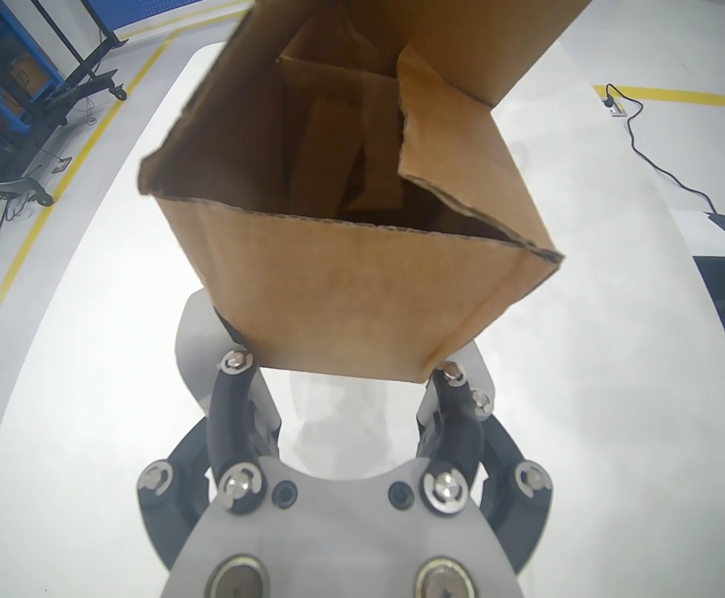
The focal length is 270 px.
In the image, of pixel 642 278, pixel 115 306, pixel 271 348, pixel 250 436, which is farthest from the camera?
pixel 115 306

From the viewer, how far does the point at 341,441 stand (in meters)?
0.17

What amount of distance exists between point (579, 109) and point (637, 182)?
12.1 cm

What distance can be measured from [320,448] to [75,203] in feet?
6.58

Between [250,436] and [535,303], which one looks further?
[535,303]

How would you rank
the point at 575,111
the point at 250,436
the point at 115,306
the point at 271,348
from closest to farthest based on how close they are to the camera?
the point at 250,436 < the point at 271,348 < the point at 115,306 < the point at 575,111

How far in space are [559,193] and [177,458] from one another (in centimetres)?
33.1

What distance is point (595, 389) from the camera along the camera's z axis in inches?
6.72

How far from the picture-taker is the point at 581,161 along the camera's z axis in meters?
0.26

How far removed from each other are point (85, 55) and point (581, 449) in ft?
13.17

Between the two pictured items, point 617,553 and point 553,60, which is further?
point 553,60

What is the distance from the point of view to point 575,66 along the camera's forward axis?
32.6 centimetres

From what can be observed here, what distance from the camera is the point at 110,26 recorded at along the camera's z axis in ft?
7.32

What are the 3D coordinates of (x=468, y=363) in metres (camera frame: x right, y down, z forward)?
(0.044, 0.021, 0.098)

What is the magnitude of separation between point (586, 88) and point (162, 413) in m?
0.56

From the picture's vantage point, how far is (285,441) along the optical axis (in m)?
0.18

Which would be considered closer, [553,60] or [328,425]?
[328,425]

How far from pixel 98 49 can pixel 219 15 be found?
122.9 cm

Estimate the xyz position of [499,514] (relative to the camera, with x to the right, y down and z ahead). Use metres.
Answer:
(0.038, 0.052, 0.064)

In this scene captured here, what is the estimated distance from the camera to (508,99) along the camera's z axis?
306 mm

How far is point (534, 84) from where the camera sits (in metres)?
0.32

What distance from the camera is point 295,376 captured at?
0.19 m

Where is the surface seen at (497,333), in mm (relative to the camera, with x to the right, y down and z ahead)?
(109, 21, 193)
